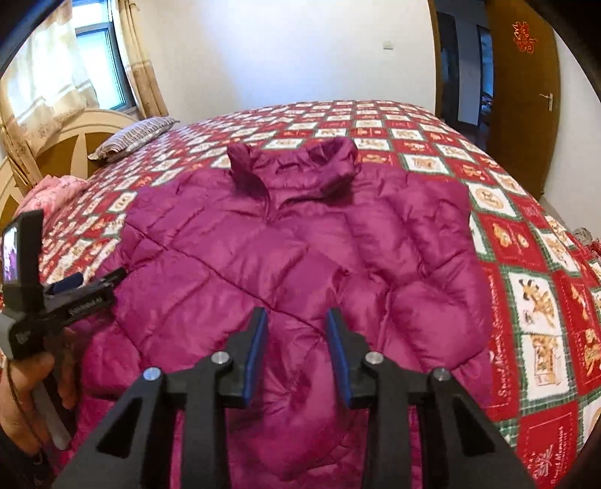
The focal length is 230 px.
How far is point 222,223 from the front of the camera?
0.701ft

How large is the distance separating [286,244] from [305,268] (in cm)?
2.9

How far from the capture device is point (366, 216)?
0.192 m

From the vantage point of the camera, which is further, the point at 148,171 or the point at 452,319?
the point at 148,171

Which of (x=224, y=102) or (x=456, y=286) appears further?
(x=224, y=102)

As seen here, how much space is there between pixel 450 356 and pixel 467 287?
50 mm

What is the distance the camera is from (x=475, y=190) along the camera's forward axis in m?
0.263

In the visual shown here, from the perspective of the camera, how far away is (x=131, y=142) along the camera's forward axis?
1014 millimetres

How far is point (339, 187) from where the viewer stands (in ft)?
0.764

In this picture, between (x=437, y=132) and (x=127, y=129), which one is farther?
(x=127, y=129)

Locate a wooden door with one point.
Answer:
(526, 94)

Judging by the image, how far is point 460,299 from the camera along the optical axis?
4.80 inches

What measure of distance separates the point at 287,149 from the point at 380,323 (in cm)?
41.4

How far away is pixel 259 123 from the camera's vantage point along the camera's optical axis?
0.721 metres

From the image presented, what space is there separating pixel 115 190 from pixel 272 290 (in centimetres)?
68.8

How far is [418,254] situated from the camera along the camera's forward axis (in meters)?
0.156

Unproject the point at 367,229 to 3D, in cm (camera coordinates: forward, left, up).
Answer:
(18.3, -6.2, 2.3)

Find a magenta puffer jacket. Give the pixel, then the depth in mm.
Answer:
[262,245], 179 mm

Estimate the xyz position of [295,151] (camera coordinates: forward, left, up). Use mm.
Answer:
(355, -4, 174)
